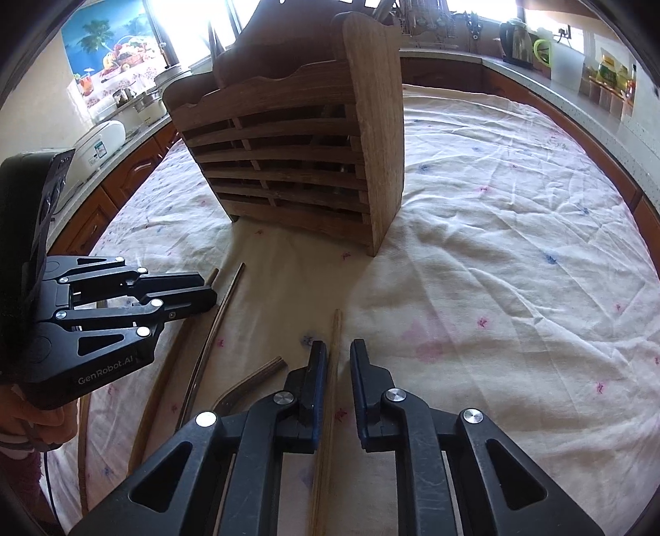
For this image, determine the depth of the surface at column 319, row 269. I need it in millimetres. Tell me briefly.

Relative to the camera, the surface at column 319, row 269 sits at a depth of 161mm.

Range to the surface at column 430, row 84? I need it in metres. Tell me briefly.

Looking through the camera, the surface at column 430, row 84 is about 0.764m away.

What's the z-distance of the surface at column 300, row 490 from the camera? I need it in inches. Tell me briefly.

The surface at column 300, row 490 is at a depth of 3.5in.

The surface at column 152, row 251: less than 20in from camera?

Yes.

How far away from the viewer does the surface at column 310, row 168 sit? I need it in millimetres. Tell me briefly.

From the lens, the surface at column 310, row 168 is about 128mm away.

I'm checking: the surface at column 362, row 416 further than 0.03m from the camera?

Yes.

